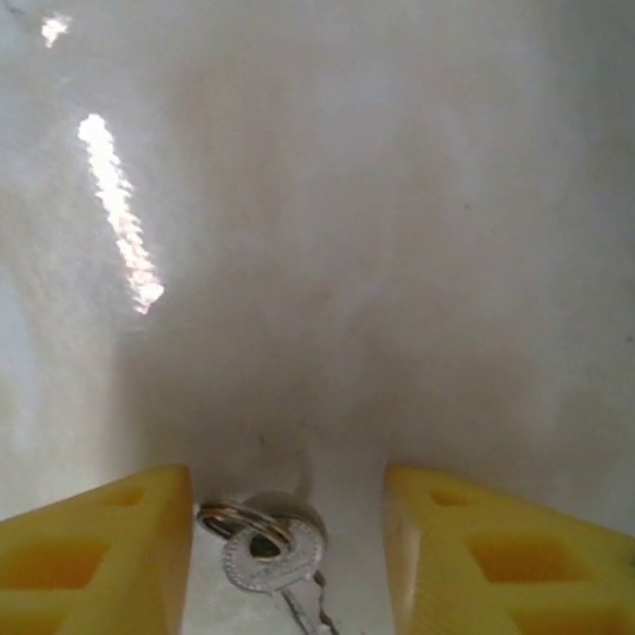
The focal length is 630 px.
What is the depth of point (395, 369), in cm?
8.8
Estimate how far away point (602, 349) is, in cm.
8.4
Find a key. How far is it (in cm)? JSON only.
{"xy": [288, 575], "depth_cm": 9.8}
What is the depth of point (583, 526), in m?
0.071
